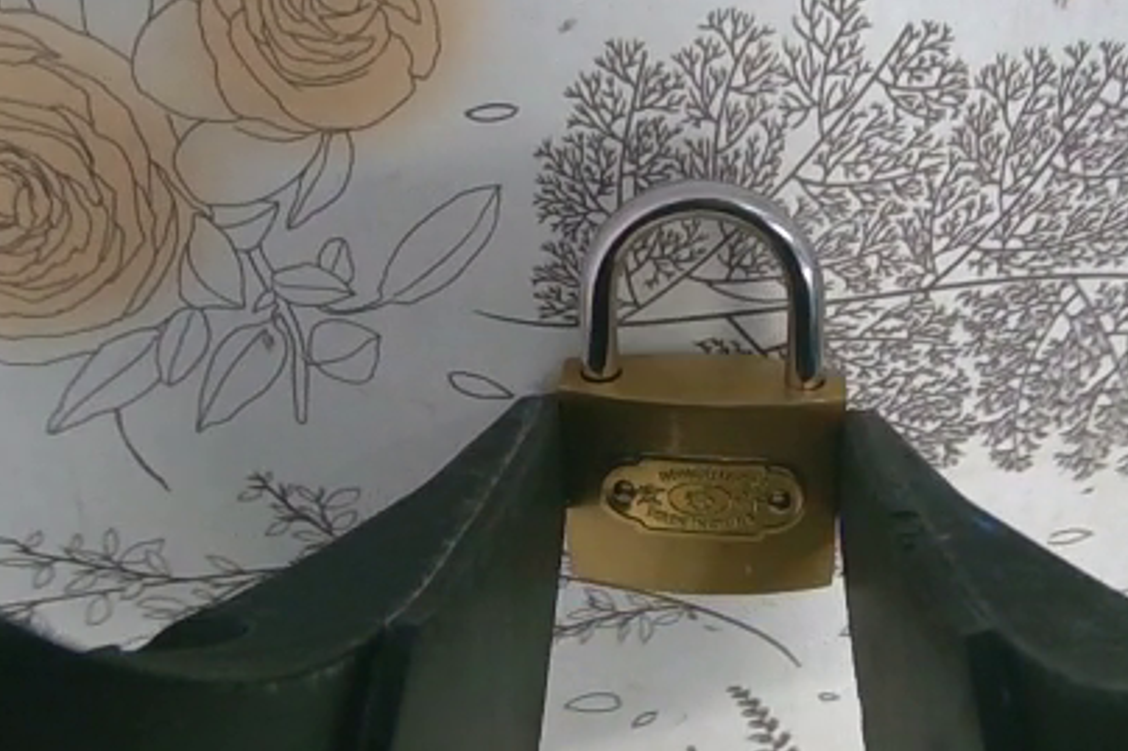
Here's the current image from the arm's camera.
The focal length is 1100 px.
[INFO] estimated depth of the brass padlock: 14.0 cm
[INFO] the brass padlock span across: 3.7 cm
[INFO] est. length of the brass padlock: 5.5 cm
